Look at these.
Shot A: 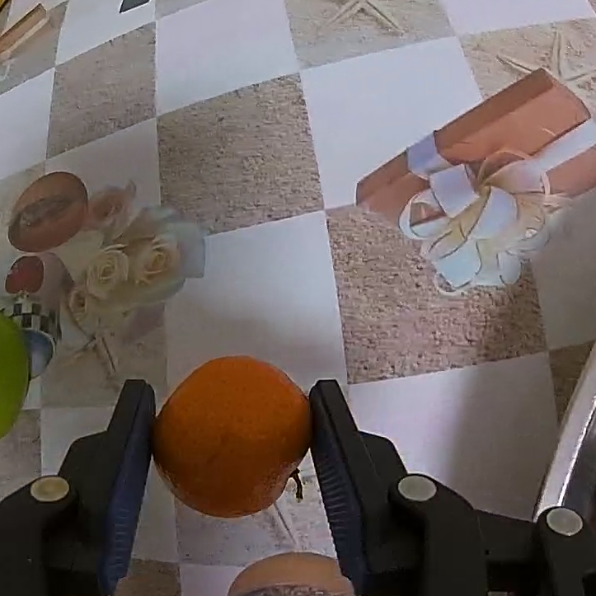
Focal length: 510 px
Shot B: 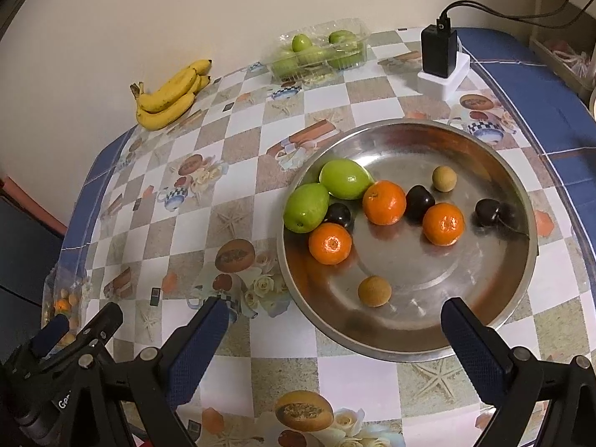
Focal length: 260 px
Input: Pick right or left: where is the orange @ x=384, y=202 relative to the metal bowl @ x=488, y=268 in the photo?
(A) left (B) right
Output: A
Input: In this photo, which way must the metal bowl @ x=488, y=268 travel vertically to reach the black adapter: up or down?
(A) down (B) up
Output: B
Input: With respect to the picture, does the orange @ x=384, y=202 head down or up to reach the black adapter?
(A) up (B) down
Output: A
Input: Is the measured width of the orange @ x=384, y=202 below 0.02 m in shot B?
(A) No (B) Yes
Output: A
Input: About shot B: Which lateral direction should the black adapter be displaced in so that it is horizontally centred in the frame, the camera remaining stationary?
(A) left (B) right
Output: A
